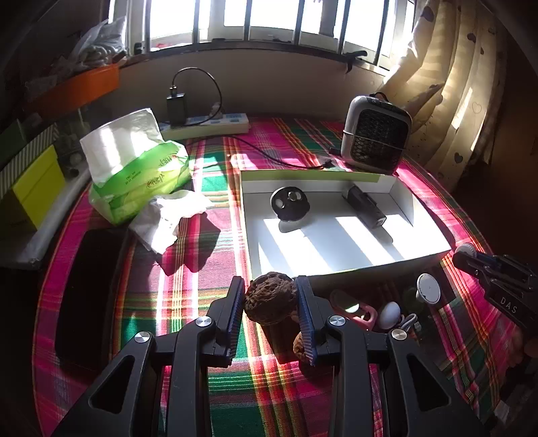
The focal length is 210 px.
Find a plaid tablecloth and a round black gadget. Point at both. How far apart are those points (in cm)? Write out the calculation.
Plaid tablecloth: pixel (215, 279), depth ≈ 18.0 cm
Round black gadget: pixel (290, 203), depth ≈ 23.2 cm
Difference in the image plane ≈ 10.4 cm
Depth difference = 23.2 - 18.0 = 5.2 cm
Straight-line distance = √(difference in the image plane² + depth difference²) = √(10.4² + 5.2²) = 11.6 cm
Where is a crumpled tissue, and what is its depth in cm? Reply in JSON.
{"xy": [165, 220], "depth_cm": 20.1}
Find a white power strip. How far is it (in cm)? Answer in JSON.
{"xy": [208, 126], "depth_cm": 37.3}
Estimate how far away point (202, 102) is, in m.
0.47
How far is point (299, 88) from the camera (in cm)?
49.3
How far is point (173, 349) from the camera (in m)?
0.06
